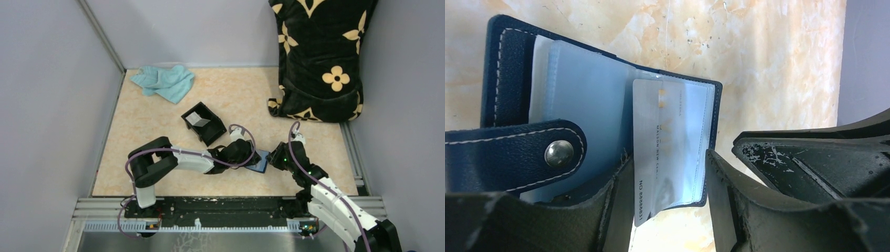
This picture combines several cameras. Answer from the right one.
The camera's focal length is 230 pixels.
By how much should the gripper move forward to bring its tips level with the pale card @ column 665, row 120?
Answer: About 1.6cm, forward only.
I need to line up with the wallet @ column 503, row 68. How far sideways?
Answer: It's 6.0cm to the left.
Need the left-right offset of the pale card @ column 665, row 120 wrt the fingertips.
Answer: I'd say 0.4cm to the left.
